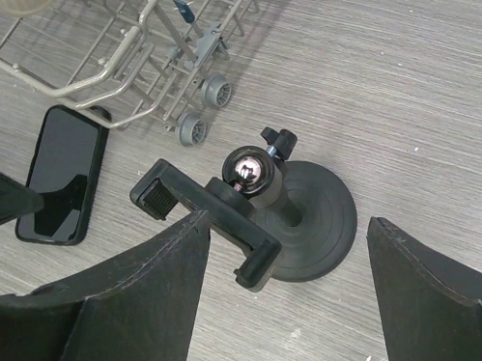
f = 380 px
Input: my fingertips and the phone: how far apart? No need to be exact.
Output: 34cm
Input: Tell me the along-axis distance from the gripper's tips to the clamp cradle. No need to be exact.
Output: 10cm
